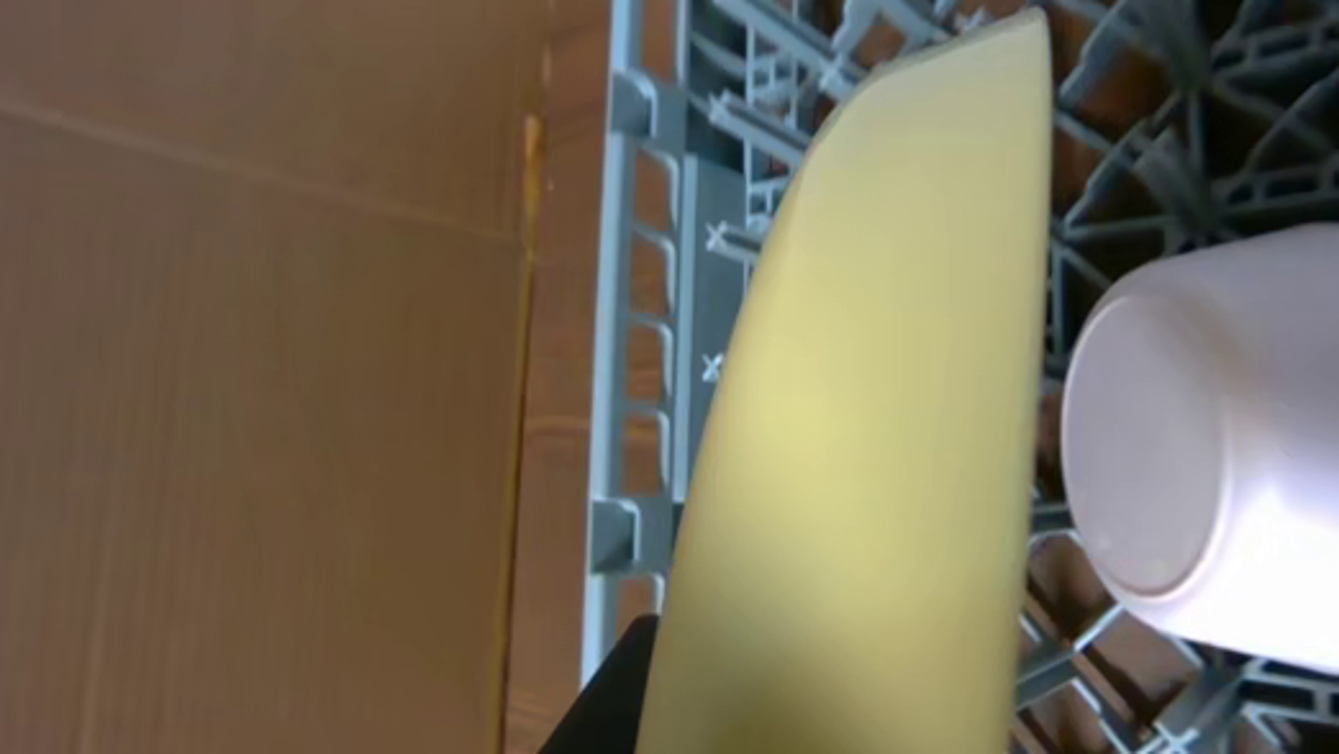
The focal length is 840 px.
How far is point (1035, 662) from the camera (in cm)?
30.2
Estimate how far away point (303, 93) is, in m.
0.448
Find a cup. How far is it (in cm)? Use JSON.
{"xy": [1286, 442], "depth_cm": 17.7}
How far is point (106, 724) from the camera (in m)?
0.371
